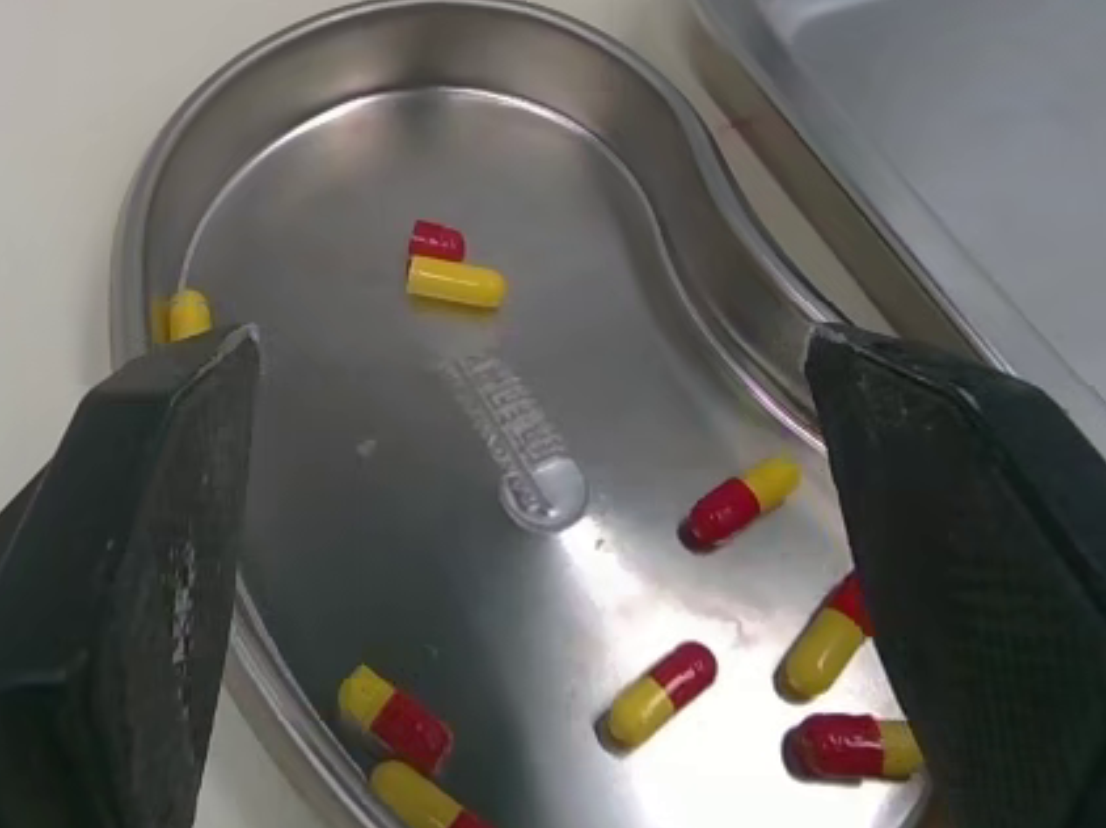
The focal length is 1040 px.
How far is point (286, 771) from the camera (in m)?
0.14
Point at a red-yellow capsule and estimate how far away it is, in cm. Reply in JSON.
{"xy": [769, 483], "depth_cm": 17.2}
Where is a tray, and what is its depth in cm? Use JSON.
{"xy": [640, 352], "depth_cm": 18.9}
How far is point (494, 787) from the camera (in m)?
0.15
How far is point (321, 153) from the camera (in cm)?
21.1
